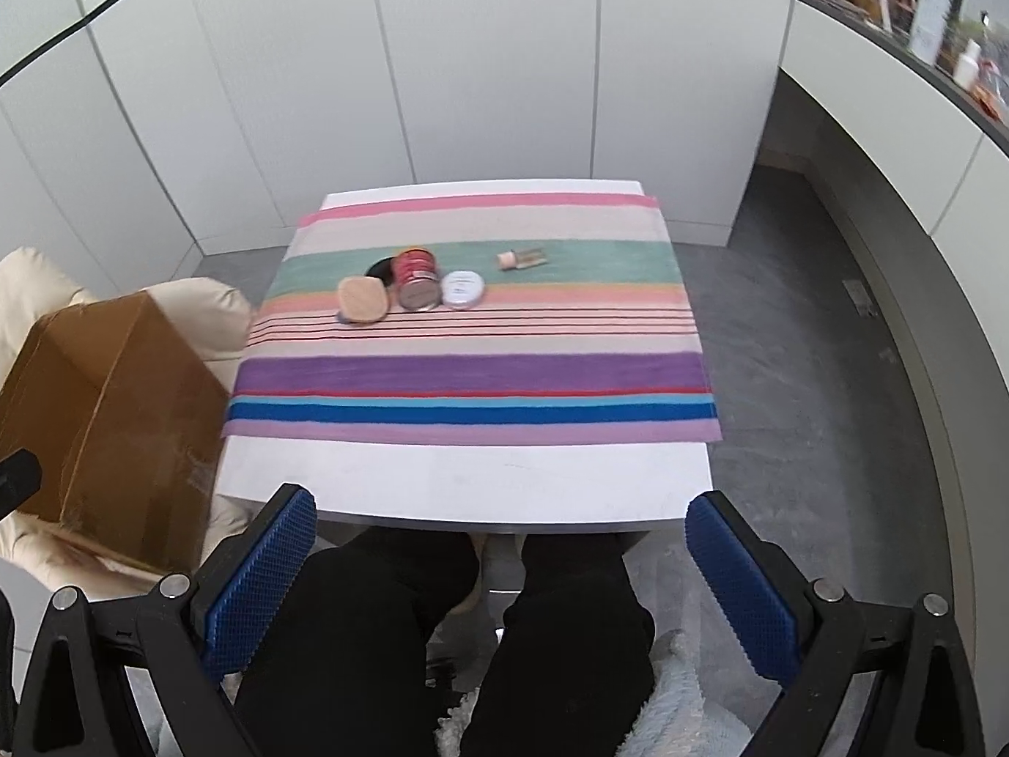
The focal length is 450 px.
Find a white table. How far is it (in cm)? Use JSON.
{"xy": [460, 478], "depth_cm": 43.8}
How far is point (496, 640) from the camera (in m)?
0.723
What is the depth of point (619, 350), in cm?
50.7
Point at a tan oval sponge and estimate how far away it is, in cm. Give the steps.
Location: (363, 300)
Opposite edges: (338, 303), (387, 297)
Size in pixels = √((387 − 338)² + (303 − 297)²) = 49 px
Actual size ≈ 6.2 cm
Distance = focal length × actual size / size in pixels = 450 × 6.2 / 49 = 56.9 cm
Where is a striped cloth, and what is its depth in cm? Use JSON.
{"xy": [474, 383], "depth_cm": 49.6}
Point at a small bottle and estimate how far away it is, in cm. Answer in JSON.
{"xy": [522, 258], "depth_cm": 59.6}
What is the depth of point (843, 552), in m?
0.719
